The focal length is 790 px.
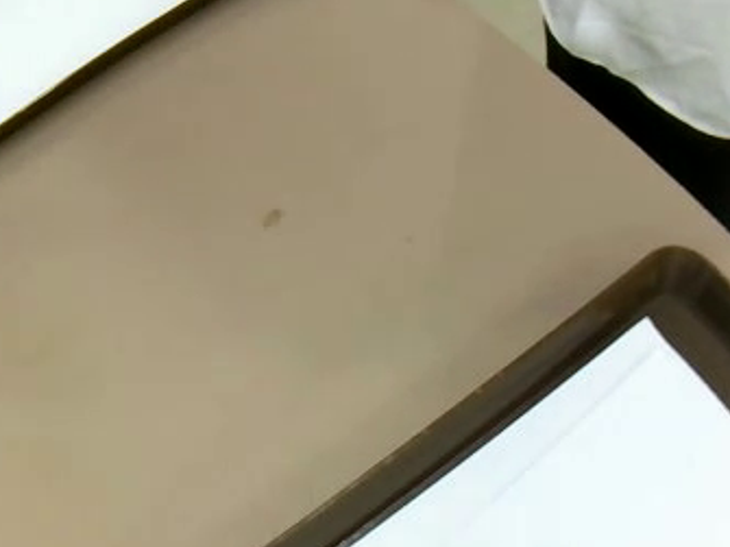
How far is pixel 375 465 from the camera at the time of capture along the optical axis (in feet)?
1.534

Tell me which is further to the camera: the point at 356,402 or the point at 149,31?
the point at 149,31

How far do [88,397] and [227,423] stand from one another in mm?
104

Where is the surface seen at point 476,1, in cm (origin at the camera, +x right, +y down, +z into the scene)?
(26.9, -65.6, 181.1)

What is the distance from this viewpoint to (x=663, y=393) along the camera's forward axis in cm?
46.0

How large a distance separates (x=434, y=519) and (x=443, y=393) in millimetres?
80

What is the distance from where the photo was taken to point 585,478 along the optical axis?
1.451 feet

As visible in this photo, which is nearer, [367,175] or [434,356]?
[434,356]

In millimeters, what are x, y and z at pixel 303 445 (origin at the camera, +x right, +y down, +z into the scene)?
(-37, 106, 478)

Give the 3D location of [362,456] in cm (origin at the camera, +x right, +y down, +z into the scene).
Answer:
(-0.1, 11.1, 47.0)

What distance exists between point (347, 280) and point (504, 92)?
0.193m

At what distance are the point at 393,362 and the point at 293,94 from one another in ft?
0.776

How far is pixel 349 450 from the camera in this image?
0.473m

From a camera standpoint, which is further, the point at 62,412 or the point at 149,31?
the point at 149,31

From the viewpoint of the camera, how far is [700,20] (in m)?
0.583

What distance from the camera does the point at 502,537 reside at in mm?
433

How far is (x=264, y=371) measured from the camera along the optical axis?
1.651 ft

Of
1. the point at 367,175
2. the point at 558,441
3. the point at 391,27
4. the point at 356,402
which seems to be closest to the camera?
the point at 558,441

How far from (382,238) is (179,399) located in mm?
174

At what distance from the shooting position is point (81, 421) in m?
0.501

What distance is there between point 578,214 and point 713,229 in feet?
0.320

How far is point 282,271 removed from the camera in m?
0.535

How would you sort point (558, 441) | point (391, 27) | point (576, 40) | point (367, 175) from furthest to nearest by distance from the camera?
point (576, 40), point (391, 27), point (367, 175), point (558, 441)
